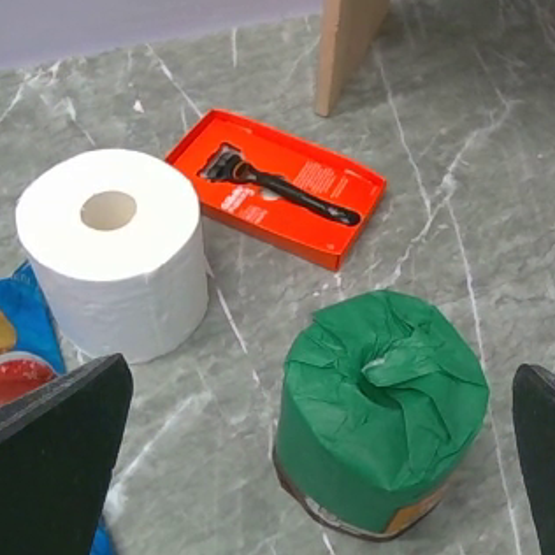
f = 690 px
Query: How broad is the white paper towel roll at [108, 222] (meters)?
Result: 0.106
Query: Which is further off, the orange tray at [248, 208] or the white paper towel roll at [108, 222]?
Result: orange tray
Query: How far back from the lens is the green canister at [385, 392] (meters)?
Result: 0.370
